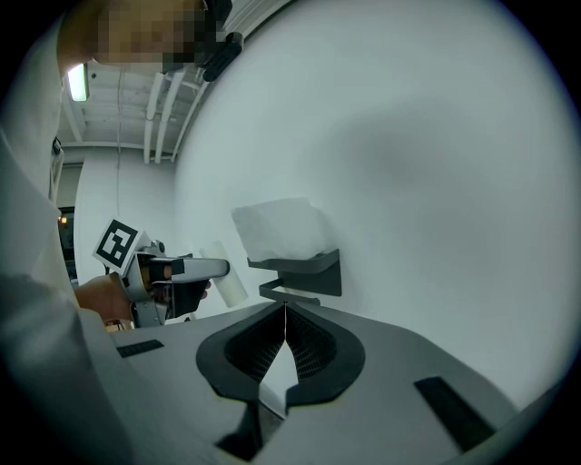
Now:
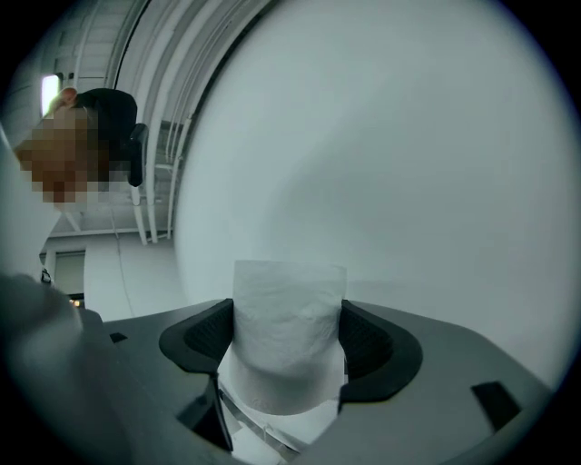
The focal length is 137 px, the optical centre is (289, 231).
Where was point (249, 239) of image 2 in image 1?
[281, 163]
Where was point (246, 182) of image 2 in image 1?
[295, 115]
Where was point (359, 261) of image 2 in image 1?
[375, 196]
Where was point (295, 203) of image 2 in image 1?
[338, 143]
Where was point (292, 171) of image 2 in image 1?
[344, 119]
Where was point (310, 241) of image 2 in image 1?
[342, 173]
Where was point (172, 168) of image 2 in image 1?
[198, 89]
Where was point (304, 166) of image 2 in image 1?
[355, 120]
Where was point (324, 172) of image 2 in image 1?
[370, 129]
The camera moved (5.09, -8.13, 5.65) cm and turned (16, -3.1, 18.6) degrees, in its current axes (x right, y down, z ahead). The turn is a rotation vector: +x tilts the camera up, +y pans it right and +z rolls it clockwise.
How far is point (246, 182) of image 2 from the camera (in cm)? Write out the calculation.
Match in image 1: (295, 115)
Lens distortion: too large to triangulate
Depth by eye ~ 30.0 cm
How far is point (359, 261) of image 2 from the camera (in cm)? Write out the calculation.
Match in image 1: (375, 196)
Lens distortion: too large to triangulate
Depth by eye ~ 15.1 cm
